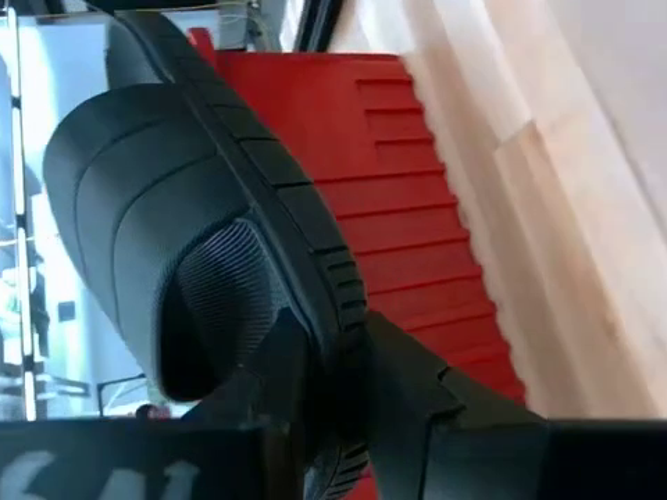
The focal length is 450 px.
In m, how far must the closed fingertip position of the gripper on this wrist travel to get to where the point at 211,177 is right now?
0.051

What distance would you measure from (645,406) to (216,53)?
38.3cm

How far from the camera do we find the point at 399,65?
0.439 m

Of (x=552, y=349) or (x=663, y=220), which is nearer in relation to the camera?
(x=663, y=220)

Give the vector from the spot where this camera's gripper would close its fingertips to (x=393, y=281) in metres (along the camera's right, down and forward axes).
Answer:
(0.044, 0.003, 0.232)

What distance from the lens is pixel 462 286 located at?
0.363 m

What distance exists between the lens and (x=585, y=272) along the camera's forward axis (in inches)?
11.53

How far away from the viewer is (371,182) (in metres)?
0.369

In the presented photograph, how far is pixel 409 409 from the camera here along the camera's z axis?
0.069 meters

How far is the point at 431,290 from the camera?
35.1 centimetres

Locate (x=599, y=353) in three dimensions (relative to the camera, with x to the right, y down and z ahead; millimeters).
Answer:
(164, 64, 291)

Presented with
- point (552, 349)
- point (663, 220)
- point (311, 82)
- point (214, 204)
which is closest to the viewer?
point (214, 204)

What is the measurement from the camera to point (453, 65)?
38.8 centimetres

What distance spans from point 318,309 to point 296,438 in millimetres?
32

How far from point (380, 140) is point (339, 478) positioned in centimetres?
32.1

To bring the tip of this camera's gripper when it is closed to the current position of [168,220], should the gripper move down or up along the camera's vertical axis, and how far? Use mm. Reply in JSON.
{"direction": "up", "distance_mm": 28}

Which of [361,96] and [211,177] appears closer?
[211,177]

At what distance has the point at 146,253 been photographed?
0.113m

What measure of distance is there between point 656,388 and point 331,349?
9.85 inches

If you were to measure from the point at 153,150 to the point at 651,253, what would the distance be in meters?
0.254

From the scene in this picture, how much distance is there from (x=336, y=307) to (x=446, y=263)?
284 millimetres

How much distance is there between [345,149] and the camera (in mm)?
372

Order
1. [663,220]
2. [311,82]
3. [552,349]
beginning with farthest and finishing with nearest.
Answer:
[311,82], [552,349], [663,220]

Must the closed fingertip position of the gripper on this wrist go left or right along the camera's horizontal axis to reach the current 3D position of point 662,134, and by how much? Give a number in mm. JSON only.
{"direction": "right", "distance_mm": 162}

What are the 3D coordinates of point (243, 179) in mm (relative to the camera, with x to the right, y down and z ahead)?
(-23, -18, 113)

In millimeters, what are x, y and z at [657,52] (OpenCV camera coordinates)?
(158, -97, 233)

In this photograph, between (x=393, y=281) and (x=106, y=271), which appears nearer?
(x=106, y=271)
